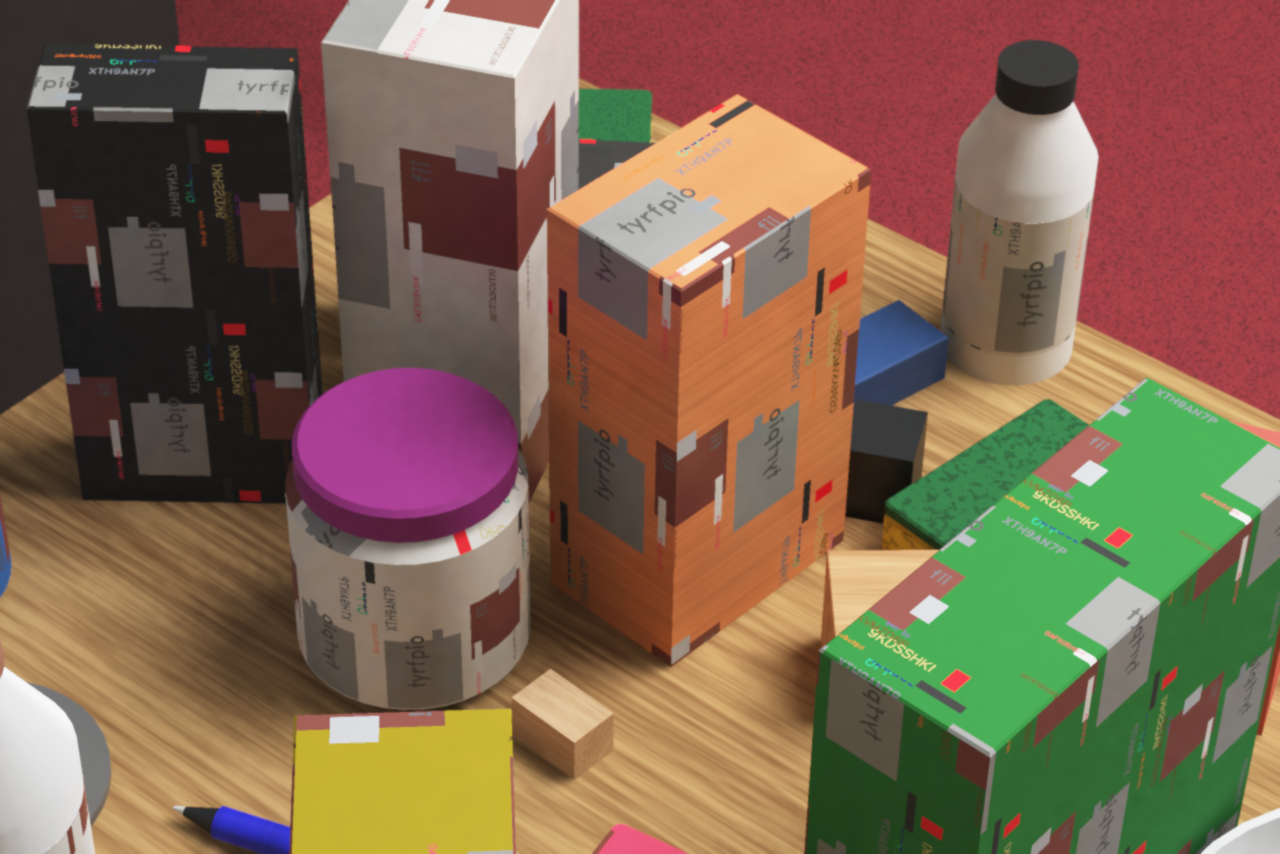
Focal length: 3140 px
* **viewer distance to the bottle at pixel (1020, 222) (mm):** 1181
* **lens-to-spot at (863, 318) distance (mm):** 1229
* **the spot at (302, 298) camera depth (mm):** 1116
